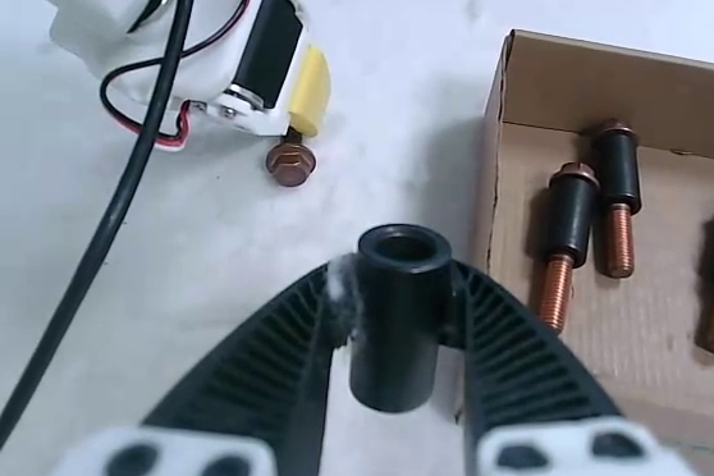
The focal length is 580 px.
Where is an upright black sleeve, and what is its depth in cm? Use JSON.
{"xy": [404, 305], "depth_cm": 11.5}
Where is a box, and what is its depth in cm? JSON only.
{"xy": [640, 87], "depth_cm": 24.5}
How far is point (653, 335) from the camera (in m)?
0.218
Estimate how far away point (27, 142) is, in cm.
25.2
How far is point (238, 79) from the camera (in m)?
0.178
